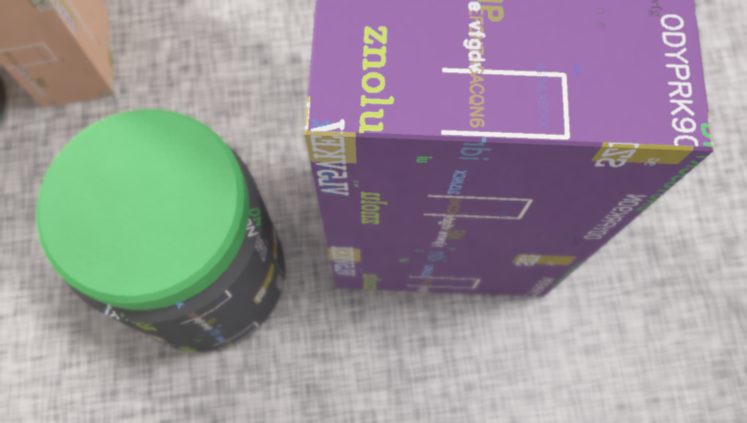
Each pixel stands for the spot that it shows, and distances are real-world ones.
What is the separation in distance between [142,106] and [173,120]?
0.424 ft

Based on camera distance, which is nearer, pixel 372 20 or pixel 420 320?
pixel 372 20

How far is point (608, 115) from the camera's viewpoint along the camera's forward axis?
0.17 m

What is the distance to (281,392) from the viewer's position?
30.8 cm

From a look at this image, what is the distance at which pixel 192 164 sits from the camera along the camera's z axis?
0.757 ft

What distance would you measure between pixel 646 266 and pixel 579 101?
0.614ft

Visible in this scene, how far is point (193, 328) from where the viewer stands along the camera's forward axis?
0.836 ft

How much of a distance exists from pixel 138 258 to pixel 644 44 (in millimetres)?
160

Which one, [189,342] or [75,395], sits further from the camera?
[75,395]

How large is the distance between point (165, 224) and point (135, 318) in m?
0.04

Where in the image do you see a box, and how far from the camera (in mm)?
(496, 135), 163 mm

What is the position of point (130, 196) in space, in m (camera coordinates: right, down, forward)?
(-0.080, -0.005, 0.227)

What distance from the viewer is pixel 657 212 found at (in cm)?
33.6

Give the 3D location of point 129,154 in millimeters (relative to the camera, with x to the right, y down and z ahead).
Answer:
(-82, -19, 232)

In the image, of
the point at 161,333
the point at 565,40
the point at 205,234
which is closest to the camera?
the point at 565,40

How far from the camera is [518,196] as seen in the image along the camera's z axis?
0.647 ft

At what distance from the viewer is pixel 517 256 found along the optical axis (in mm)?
257

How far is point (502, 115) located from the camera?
16.5cm
